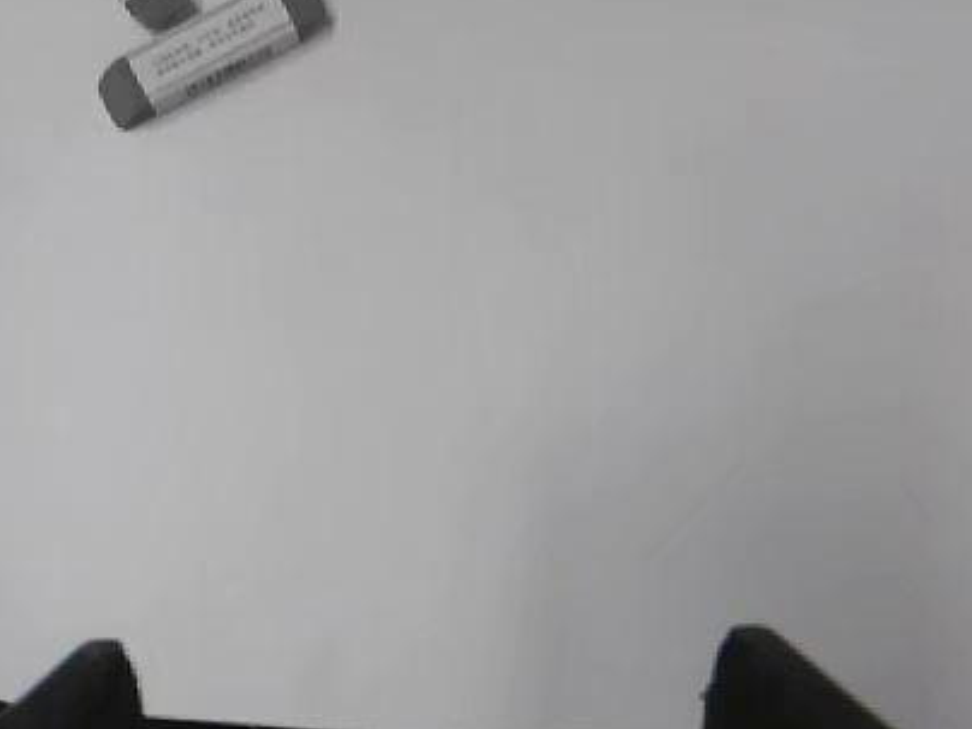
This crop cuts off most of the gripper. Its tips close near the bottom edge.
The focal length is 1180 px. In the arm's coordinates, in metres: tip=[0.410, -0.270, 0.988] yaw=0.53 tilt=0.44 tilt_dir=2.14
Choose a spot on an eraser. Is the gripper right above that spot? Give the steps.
Eraser: pixel (280, 15)
Where the gripper would land: (431, 582)
Offset right in the picture ~ -0.039 m
Offset up in the picture ~ 0.153 m
Picture right, in the arm's axes = (cos(yaw), sin(yaw)) = (cos(0.53), sin(0.53)) = (0.863, 0.506)
Picture up, in the arm's axes = (-sin(yaw), cos(yaw)) = (-0.506, 0.863)
Move = offset right * picture right + offset up * picture up = -0.039 * (0.863, 0.506) + 0.153 * (-0.506, 0.863) = (-0.111, 0.112) m
Target = tip + move = (0.410, -0.270) + (-0.111, 0.112) = (0.299, -0.158) m
Length of the move = sqrt((-0.111)**2 + 0.112**2) = 0.158 m
Lined up (within 0.02 m)? 0.158 >= 0.02, so no
